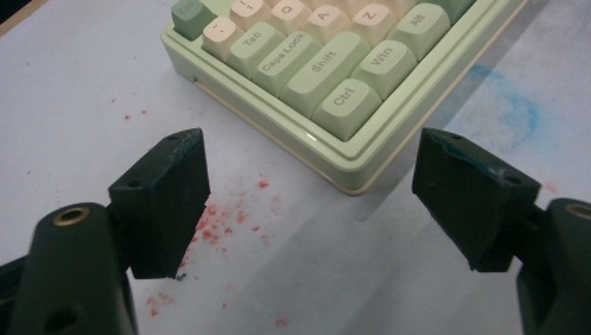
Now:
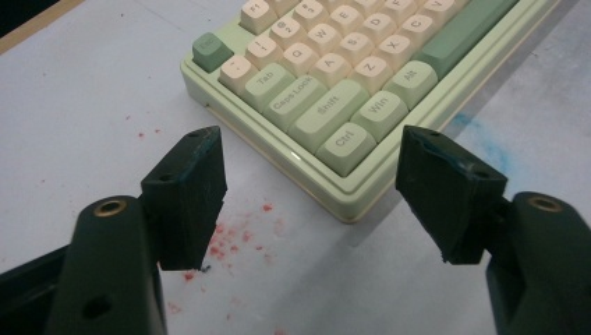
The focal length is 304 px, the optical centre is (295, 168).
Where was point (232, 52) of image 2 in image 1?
[214, 15]
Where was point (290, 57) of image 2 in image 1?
[279, 14]
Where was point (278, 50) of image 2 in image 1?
[265, 8]
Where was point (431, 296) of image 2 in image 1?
[454, 272]
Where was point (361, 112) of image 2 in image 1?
[362, 66]
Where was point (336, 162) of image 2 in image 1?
[336, 124]
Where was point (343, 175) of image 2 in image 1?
[344, 138]
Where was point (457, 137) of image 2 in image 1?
[476, 91]
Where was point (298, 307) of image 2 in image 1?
[302, 292]
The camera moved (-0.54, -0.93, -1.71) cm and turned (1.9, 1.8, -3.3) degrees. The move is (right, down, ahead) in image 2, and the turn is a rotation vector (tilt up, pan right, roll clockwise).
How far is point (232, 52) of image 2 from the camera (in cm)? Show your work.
In image 1: (214, 15)
Lens distortion: small
Corrected for the turn = (214, 15) rotated by (-1.9, -1.8, 3.3) degrees = (214, 22)
Shift in y = 22 - 52 = -30 px
Pixels from centre = 22 - 168 = -146 px
Depth = (focal length · move down - pixels from centre · move ahead) / shift = (304 · (-0.93) - (-146) · (-1.71)) / (-30) = (-282.72 - 249.66) / (-30) = -532.38 / (-30) = 17.7 cm
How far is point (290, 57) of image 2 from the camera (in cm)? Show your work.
In image 1: (279, 14)
Lens distortion: small
Corrected for the turn = (279, 14) rotated by (-1.9, -1.8, 3.3) degrees = (278, 25)
Shift in y = 25 - 57 = -32 px
Pixels from centre = 25 - 168 = -143 px
Depth = (focal length · move down - pixels from centre · move ahead) / shift = (304 · (-0.93) - (-143) · (-1.71)) / (-32) = (-282.72 - 244.53) / (-32) = -527.25 / (-32) = 16.5 cm
